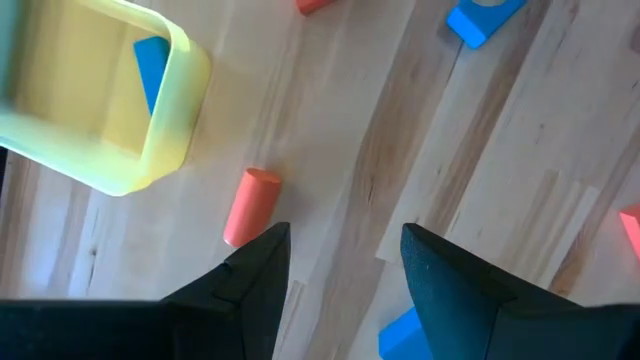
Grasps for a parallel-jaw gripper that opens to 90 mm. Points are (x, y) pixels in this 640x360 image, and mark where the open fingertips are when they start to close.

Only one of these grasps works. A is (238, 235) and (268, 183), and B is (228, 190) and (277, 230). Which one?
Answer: B

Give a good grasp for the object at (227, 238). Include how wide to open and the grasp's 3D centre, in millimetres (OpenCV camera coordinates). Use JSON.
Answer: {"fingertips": [[228, 196], [284, 218]], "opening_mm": 51, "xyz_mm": [-55, 20, 268]}

